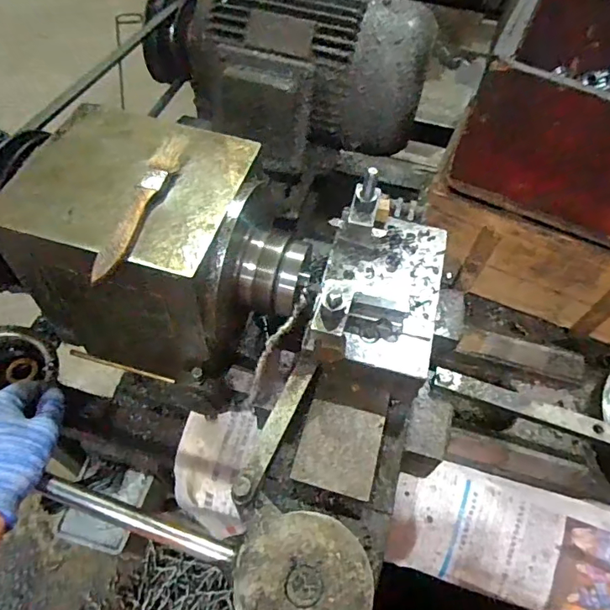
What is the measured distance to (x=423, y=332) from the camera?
0.442 m

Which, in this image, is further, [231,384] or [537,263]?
[537,263]

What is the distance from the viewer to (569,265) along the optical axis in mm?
601

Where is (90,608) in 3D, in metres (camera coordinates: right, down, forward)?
(-0.482, 0.682, 1.091)

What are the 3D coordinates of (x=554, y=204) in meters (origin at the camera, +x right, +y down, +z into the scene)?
(0.279, -0.113, 0.545)

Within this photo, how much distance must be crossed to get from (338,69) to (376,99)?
0.060 m

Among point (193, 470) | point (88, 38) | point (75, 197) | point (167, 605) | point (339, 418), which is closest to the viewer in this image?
point (75, 197)

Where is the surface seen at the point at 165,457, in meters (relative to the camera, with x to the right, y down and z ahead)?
(-0.173, 0.190, 0.606)

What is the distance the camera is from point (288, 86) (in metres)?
0.559

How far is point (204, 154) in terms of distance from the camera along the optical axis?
41.5cm

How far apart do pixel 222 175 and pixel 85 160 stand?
11.8cm

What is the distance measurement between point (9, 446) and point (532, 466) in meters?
0.454

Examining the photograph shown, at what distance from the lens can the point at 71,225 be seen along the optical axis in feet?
1.182

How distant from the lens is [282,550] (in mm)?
368

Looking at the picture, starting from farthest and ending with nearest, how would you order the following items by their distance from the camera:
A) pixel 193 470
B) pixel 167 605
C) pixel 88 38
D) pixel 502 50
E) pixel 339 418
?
pixel 88 38 → pixel 167 605 → pixel 193 470 → pixel 502 50 → pixel 339 418

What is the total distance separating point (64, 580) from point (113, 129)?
1123mm

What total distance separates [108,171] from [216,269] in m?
0.133

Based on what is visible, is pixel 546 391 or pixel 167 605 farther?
pixel 167 605

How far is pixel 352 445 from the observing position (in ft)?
1.386

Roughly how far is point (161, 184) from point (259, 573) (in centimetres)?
30.3

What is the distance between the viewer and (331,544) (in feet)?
1.210

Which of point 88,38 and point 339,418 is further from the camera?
point 88,38

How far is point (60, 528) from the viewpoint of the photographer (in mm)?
570
